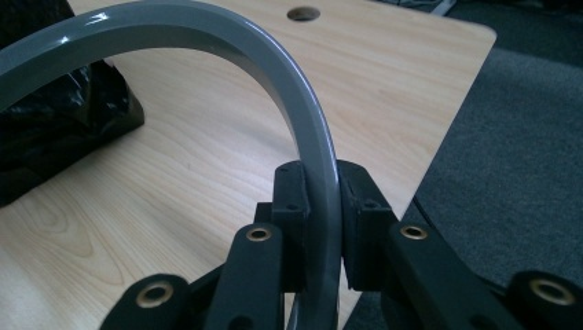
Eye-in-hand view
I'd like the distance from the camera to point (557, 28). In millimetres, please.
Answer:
Point (557, 28) sits about 1574 mm away.
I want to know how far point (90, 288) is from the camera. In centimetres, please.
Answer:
Looks like 21.2 cm.
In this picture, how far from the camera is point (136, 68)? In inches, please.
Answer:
Maybe 15.0 in.
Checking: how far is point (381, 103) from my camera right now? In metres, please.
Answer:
Its depth is about 0.312 m.
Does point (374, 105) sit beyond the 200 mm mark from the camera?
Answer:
Yep.
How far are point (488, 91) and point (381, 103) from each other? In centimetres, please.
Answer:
Somewhere around 129.8 cm.
